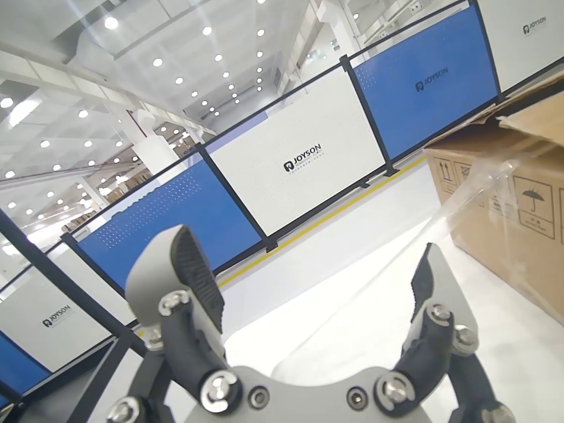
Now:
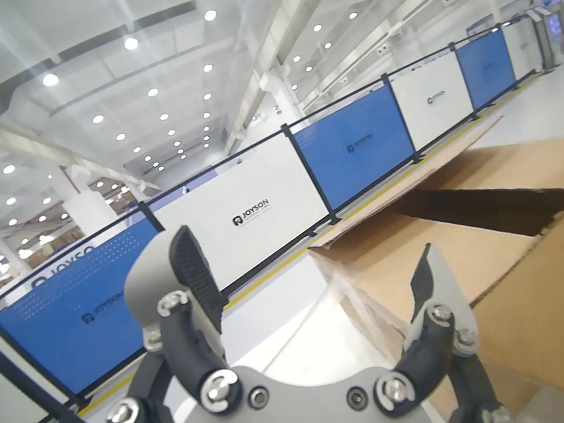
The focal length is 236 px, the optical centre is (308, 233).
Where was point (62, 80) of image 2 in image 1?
[122, 23]
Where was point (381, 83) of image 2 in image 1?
[465, 4]
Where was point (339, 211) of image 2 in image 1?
[398, 161]
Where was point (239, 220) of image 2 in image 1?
[290, 166]
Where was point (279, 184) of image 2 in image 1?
[334, 127]
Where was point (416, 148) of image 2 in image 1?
[502, 88]
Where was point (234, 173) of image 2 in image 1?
[285, 115]
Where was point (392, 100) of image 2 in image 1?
[478, 25]
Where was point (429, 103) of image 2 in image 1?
[524, 32]
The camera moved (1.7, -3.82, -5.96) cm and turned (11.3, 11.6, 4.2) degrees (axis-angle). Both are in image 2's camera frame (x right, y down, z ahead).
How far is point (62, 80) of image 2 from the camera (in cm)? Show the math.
Same point in image 1: (122, 23)
Lens distortion: too large to triangulate
Estimated depth ≈ 403.9 cm
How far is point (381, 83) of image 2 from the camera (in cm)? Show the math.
Same point in image 1: (465, 4)
Lens distortion: too large to triangulate
Estimated depth ≈ 285.9 cm
